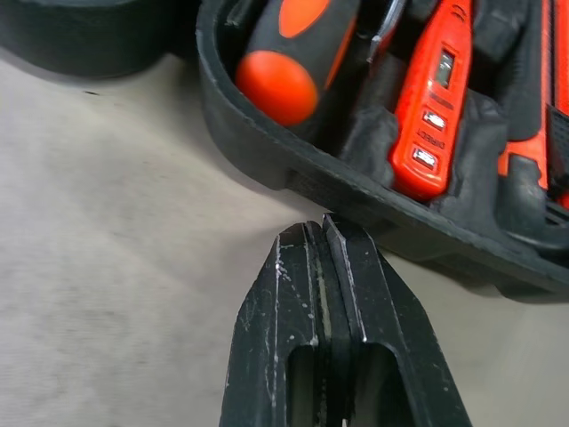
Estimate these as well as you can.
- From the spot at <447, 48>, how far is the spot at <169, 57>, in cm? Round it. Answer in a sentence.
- The segment joining the spot at <447, 48> and the spot at <169, 57> has a length of 8 centimeters.
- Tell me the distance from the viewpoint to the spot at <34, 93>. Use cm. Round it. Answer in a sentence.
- The camera is separated from the spot at <34, 93> by 9 centimeters.
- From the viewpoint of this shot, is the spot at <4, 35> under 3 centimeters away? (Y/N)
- N
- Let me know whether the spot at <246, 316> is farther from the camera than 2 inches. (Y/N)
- Y
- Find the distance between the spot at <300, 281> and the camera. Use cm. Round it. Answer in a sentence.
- Relative to the camera, the spot at <300, 281> sits at a depth of 6 centimeters.
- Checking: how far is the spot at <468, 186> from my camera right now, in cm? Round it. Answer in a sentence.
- Relative to the camera, the spot at <468, 186> sits at a depth of 9 centimeters.
